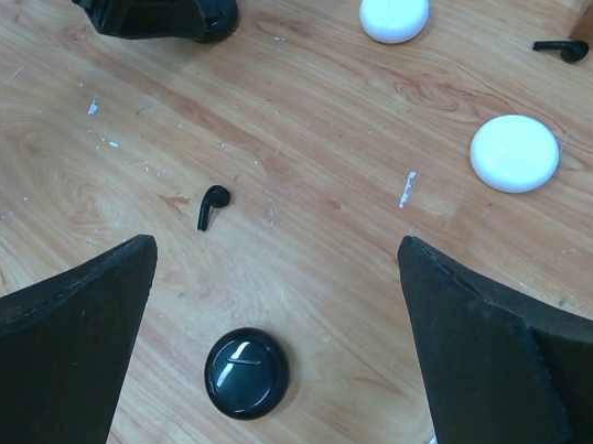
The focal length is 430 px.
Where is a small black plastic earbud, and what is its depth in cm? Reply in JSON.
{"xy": [217, 196], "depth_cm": 28.8}
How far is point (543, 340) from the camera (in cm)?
6.6
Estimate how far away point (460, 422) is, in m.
0.097
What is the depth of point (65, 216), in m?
0.314
